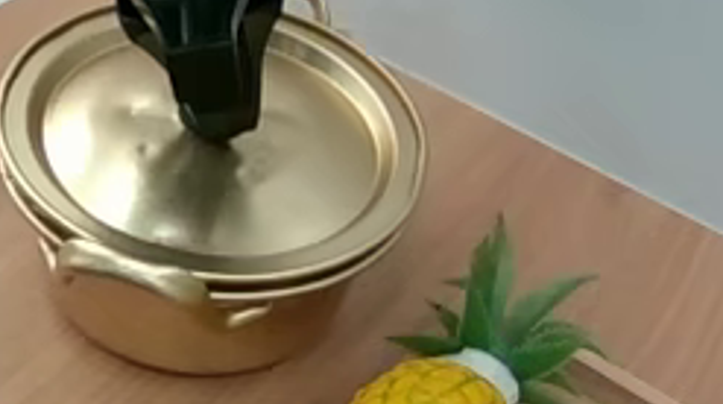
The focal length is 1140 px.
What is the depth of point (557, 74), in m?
0.581
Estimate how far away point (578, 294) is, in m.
0.522
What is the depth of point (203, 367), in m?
0.442
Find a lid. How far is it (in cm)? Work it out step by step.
Position in the image: (267, 209)
Endpoints: (0, 142), (421, 156)
Span in the image = √((421 - 0)² + (156 - 142)²) = 421 px
True span ≈ 16.5 cm
Distance from the camera = focal length × true span / span in the image = 1140 × 16.5 / 421 = 44.7 cm
